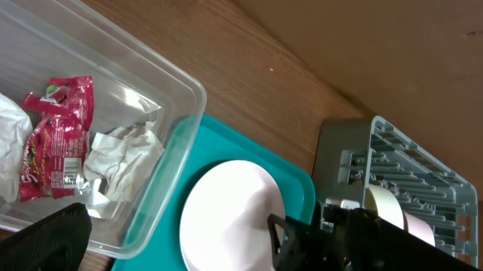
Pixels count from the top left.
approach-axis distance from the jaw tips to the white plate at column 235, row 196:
250 mm
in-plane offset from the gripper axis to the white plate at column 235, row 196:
26 mm to the right, then 212 mm down
